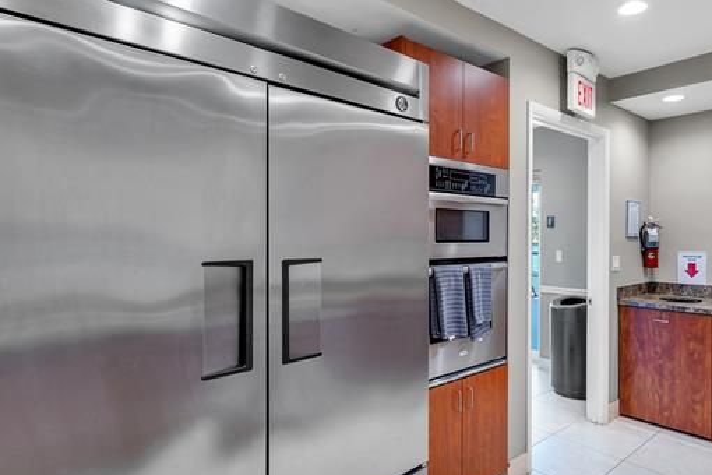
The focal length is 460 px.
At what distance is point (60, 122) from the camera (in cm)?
123

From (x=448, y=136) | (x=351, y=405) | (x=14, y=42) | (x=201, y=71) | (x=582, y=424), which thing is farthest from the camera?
(x=582, y=424)

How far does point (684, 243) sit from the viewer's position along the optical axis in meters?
3.34

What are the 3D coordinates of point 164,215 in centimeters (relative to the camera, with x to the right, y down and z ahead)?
(-50, -6, 135)

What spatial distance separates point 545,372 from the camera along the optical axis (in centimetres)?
443

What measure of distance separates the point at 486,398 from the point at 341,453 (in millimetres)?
1010

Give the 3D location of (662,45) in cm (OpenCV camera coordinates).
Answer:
(187, -118, 252)

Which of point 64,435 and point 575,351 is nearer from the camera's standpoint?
point 64,435

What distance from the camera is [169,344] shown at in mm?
1362

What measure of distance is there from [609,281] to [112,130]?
3.19 m

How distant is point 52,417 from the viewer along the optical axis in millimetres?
1223

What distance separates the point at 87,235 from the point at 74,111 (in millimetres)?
301

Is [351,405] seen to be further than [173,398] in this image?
Yes

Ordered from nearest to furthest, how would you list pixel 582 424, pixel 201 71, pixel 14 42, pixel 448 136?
pixel 14 42 → pixel 201 71 → pixel 448 136 → pixel 582 424

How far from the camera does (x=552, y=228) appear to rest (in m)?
4.36

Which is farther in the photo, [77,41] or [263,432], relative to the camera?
[263,432]

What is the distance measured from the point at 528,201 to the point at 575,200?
1.92 m

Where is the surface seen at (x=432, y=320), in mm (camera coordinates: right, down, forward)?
(367, 388, 2113)

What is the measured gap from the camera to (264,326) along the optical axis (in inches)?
59.4

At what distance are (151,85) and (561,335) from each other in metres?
3.65

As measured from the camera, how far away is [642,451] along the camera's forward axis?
8.96 feet

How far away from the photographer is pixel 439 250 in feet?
7.04

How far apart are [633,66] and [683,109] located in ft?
2.50
